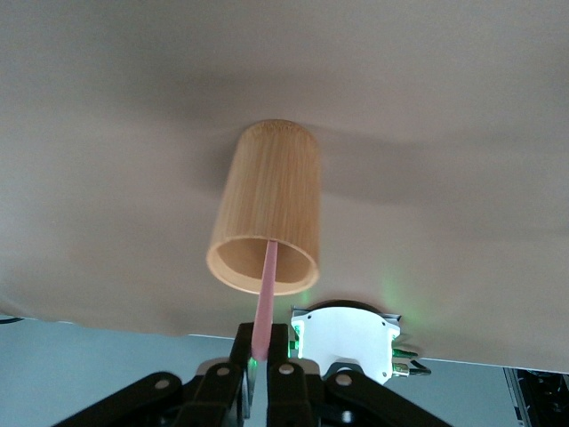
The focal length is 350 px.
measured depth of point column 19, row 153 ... 37 cm
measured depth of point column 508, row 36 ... 22 cm
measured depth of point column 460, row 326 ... 58 cm
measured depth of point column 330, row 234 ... 42 cm
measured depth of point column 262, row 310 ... 15 cm
